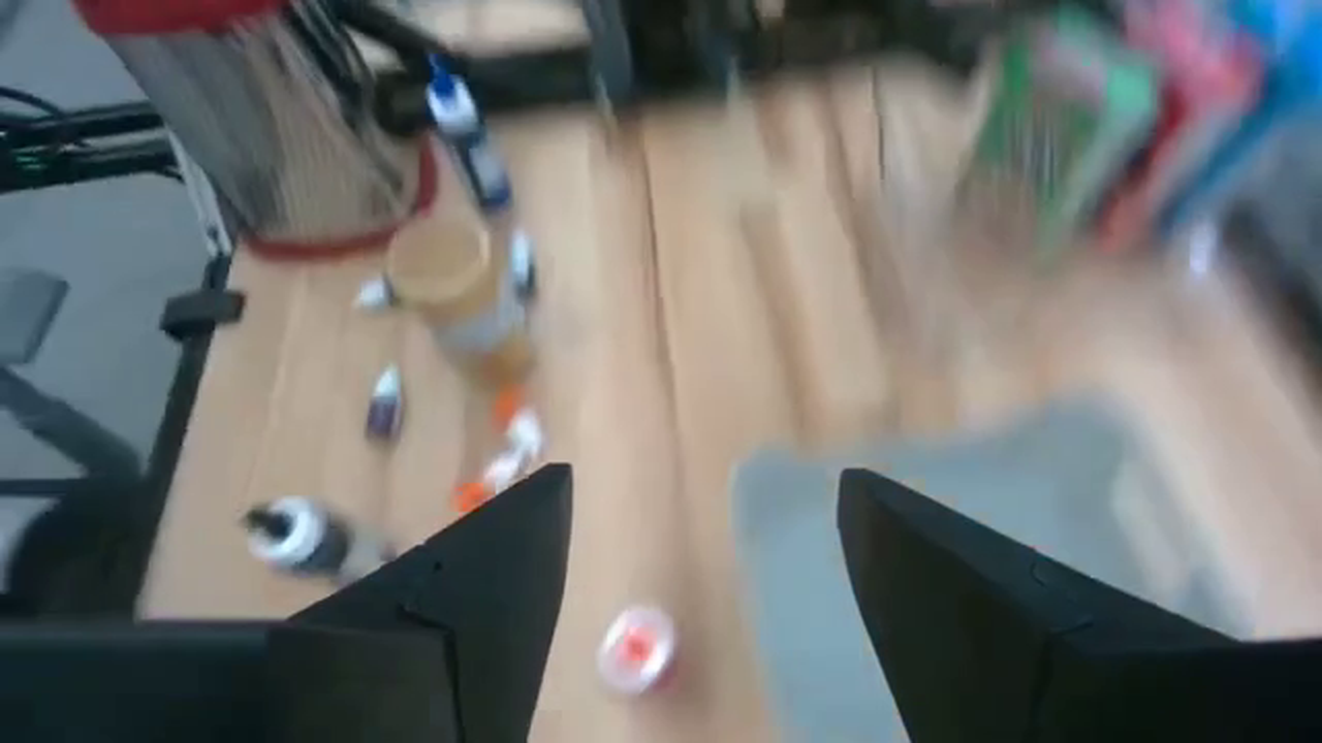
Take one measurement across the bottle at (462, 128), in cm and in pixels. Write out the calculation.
Real size ≈ 11.2 cm
Edges: (432, 65), (501, 209)
Size in the image = √((501 − 432)² + (209 − 65)²) = 160 px
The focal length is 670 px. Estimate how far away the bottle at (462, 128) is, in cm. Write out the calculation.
Depth = focal length × real size ÷ size in the image = 670 × 11.2 ÷ 160 = 46.9 cm
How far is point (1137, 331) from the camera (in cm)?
42.1
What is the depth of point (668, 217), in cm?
50.2
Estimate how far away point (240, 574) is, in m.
0.403
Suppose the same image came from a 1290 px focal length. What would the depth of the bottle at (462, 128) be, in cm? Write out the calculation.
Depth = focal length × real size ÷ size in the image = 1290 × 11.2 ÷ 160 = 90.3 cm
